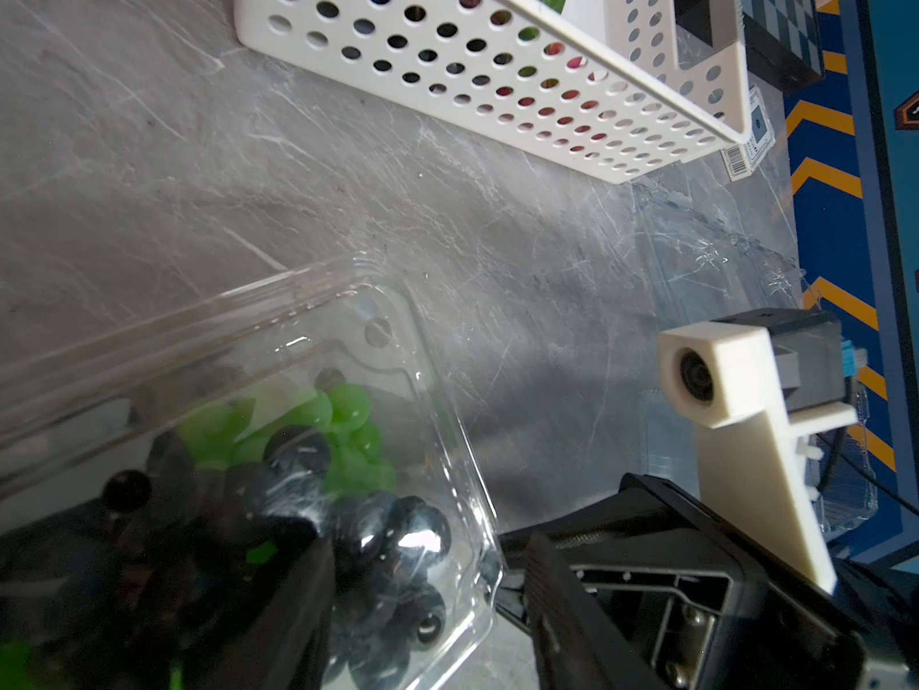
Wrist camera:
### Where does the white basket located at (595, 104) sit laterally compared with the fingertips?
right by 8.6 centimeters

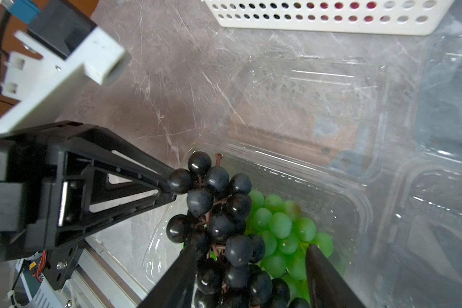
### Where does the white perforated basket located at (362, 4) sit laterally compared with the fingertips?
right by 10.9 centimeters

